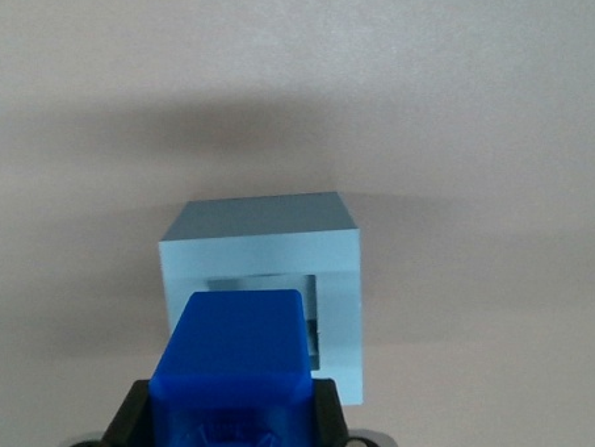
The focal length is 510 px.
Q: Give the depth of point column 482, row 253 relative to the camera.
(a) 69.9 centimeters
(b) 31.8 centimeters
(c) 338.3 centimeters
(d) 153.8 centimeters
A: b
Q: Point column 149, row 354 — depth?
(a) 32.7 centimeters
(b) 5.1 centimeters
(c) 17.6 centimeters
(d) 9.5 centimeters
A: a
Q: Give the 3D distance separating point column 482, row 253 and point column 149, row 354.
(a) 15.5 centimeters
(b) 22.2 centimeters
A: b
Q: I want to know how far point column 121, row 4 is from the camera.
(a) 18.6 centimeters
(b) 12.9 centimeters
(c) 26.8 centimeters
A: c
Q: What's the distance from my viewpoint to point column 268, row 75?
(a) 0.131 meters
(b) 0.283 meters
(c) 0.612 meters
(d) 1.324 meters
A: b
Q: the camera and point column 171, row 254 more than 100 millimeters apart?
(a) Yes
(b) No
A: a
